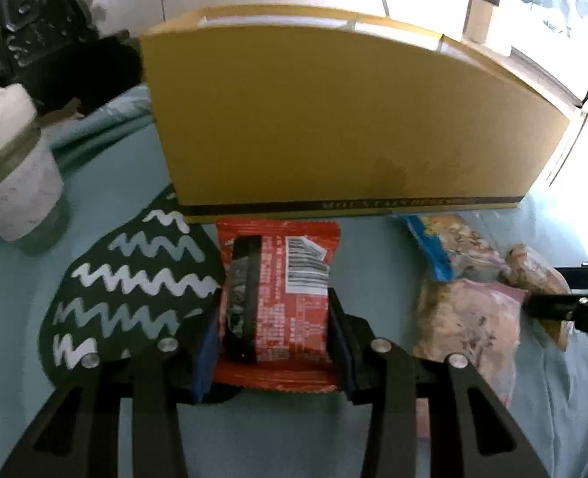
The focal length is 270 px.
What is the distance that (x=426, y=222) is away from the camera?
158 millimetres

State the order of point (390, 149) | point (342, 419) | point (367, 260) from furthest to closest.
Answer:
point (367, 260)
point (390, 149)
point (342, 419)

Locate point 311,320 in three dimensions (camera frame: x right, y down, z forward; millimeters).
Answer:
(7, 30, 95)

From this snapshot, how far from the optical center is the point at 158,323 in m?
0.125

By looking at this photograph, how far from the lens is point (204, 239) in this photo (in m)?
0.159

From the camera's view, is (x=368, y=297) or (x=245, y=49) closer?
(x=245, y=49)

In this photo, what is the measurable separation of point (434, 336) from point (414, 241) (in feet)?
0.248

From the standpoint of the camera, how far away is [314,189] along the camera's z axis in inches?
6.12

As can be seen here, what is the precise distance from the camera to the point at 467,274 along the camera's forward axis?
126 mm

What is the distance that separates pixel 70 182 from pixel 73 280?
0.110 metres

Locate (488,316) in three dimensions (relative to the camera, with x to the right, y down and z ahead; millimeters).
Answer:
(106, 43, 113)

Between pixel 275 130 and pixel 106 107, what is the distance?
204mm

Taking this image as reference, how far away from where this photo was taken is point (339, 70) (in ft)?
0.321

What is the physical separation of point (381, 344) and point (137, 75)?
1.083 ft

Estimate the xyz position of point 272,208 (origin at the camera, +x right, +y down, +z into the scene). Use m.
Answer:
(-0.013, -0.019, 0.164)

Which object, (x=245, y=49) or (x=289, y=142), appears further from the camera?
(x=289, y=142)

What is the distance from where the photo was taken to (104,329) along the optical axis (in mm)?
117

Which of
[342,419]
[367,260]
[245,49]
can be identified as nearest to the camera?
[245,49]

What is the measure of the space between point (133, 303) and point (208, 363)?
0.081 meters

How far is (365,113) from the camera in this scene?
0.384 ft

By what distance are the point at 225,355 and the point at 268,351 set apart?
0.71 inches

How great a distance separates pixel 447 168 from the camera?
0.505 feet

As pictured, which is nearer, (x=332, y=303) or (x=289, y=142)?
(x=332, y=303)
